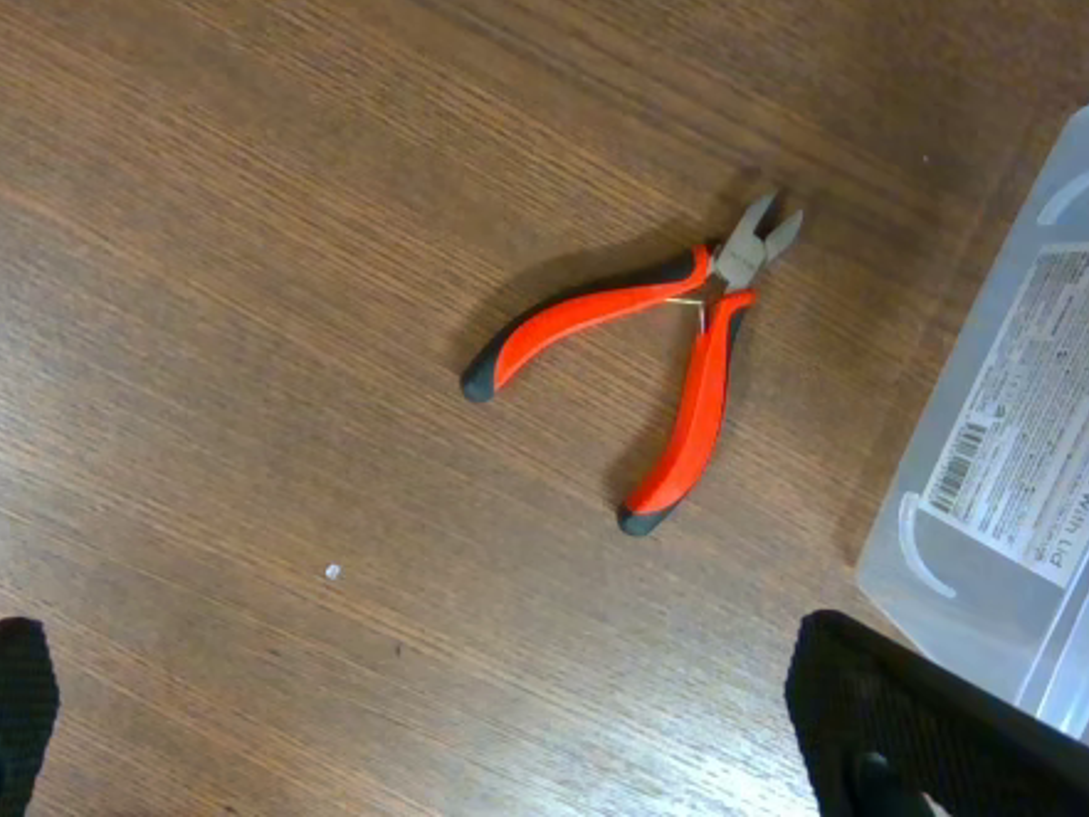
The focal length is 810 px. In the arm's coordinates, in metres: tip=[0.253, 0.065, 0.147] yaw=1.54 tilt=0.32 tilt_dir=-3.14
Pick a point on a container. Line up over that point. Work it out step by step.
Container: at (1035, 566)
Going straight down, the gripper lands at: (429, 411)
Error right in the image ≈ 0.147 m
Error up in the image ≈ -0.023 m
Image right, in the arm's axes = (cos(yaw), sin(yaw)) = (cos(1.54), sin(1.54)) = (0.031, 1.000)
Image up, in the arm's axes = (-sin(yaw), cos(yaw)) = (-1.000, 0.031)
Move = error right × image right + error up × image up = 0.147 × (0.031, 1.000) + (-0.023) × (-1.000, 0.031) = (0.028, 0.146) m
Target = tip + move = (0.253, 0.065) + (0.028, 0.146) = (0.281, 0.211) m
Length of the move = √(0.028² + 0.146²) = 0.149 m
Already lined up (within 0.02 m)? 0.149 ≥ 0.02, so no
